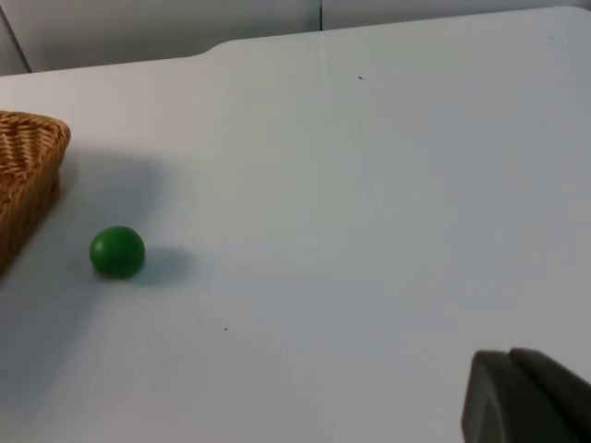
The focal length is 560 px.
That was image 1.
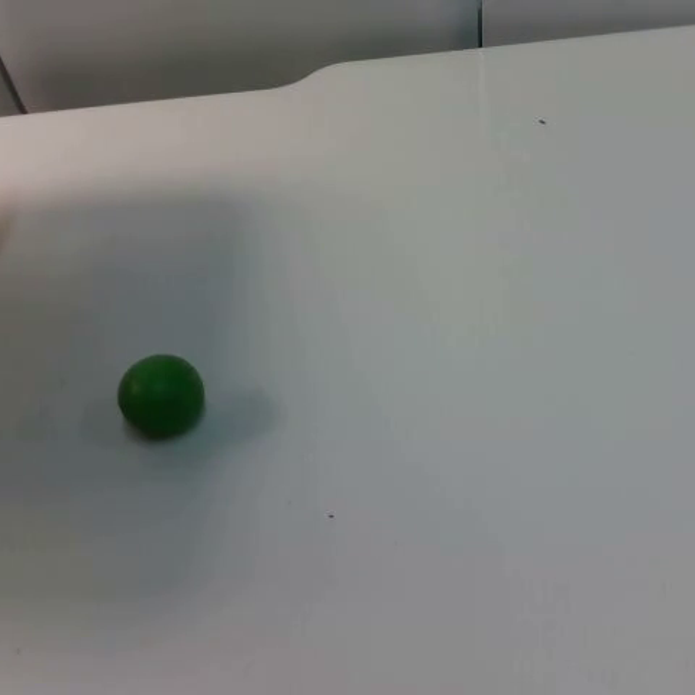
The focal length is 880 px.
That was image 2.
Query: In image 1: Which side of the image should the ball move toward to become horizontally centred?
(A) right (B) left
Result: (A)
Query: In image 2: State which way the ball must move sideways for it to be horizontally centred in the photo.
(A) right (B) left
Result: (A)
